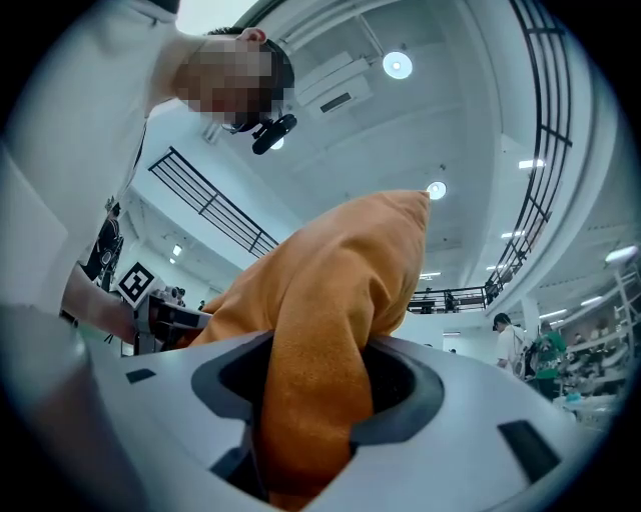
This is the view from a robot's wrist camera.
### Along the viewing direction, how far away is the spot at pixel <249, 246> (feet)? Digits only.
13.3

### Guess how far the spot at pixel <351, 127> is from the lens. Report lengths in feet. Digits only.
10.8

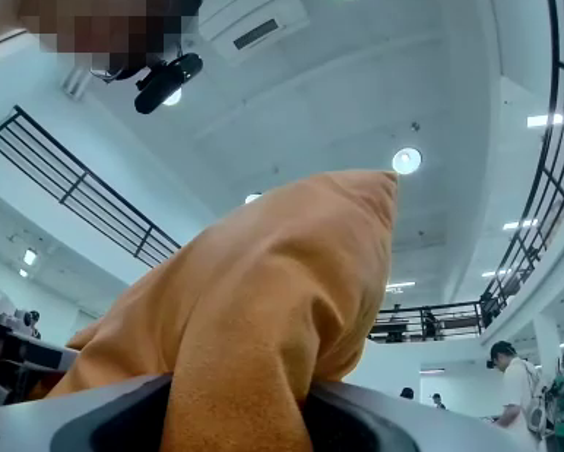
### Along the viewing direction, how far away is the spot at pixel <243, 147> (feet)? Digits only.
16.9

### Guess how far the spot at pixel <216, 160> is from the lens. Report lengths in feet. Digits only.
17.8

